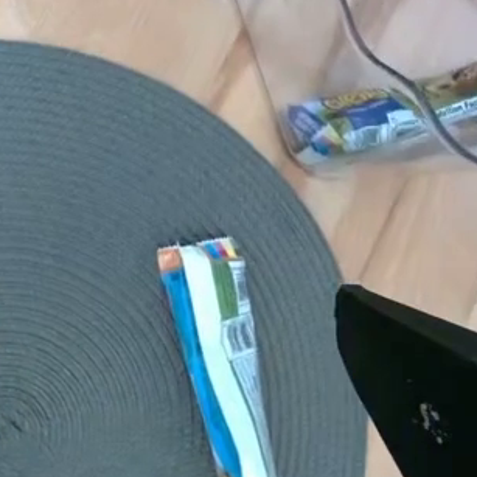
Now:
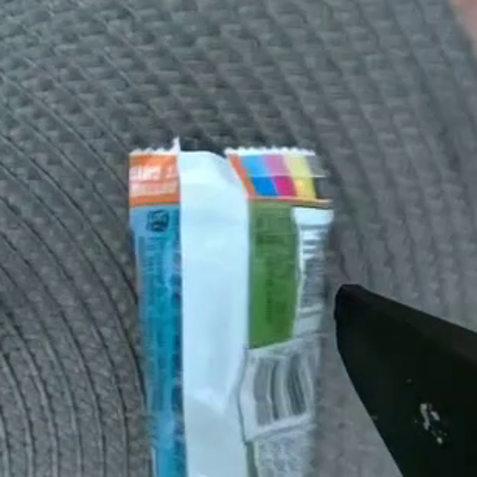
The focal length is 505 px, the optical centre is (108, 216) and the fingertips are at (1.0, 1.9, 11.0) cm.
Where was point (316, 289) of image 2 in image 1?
[245, 293]
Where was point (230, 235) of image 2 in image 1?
[206, 277]
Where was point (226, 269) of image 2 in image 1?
[207, 291]
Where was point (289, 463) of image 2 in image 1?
[249, 369]
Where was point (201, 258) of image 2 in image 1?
[196, 288]
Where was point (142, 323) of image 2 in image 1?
[175, 321]
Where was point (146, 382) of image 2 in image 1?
[182, 346]
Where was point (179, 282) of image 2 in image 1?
[190, 299]
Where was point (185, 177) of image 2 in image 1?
[184, 256]
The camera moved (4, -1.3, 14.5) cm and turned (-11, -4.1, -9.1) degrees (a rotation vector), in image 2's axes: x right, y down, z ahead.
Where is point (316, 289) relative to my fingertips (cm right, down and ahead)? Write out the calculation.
In image 1: (245, 293)
Lens distortion: small
Without the rotation = (245, 293) rotated by (11, 4.1, 9.1) degrees = (276, 220)
Disparity in y = 220 − 289 = -69 px
Pixels from centre = 220 − 216 = 4 px
Depth = (focal length × move down − pixels from centre × move ahead) / disparity = (505 × (-1.3) − 4 × 14.5) / (-69) = (-656.5 − 58) / (-69) = -714.5 / (-69) = 10.4 cm
Right of the camera = (x − centre x) × depth / focal length = (316 − 108) × 10.4 / 505 = 4.3 cm
Down from the camera = (y − centre y) × depth / focal length = (289 − 216) × 10.4 / 505 = 1.5 cm
Offset = (right, down, depth) − fingertips = (4.3, 1.5, 10.4) − (1.0, 1.9, 11.0) = (3.3, -0.4, -0.6) cm
Between the fingers? maybe
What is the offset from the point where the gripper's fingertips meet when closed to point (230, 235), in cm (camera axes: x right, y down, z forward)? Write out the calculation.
In image 1: (206, 277)
Lens distortion: small
Without the rotation = (206, 277) rotated by (11, 4.1, 9.1) degrees = (240, 198)
Disparity in y = 198 − 235 = -37 px
Pixels from centre = 198 − 216 = -18 px
Depth = (focal length × move down − pixels from centre × move ahead) / disparity = (505 × (-1.3) − (-18) × 14.5) / (-37) = (-656.5 − (-261)) / (-37) = -395.5 / (-37) = 10.7 cm
Right of the camera = (x − centre x) × depth / focal length = (230 − 108) × 10.7 / 505 = 2.6 cm
Down from the camera = (y − centre y) × depth / focal length = (235 − 216) × 10.7 / 505 = 0.4 cm
Offset = (right, down, depth) − fingertips = (2.6, 0.4, 10.7) − (1.0, 1.9, 11.0) = (1.6, -1.5, -0.3) cm
Between the fingers? maybe
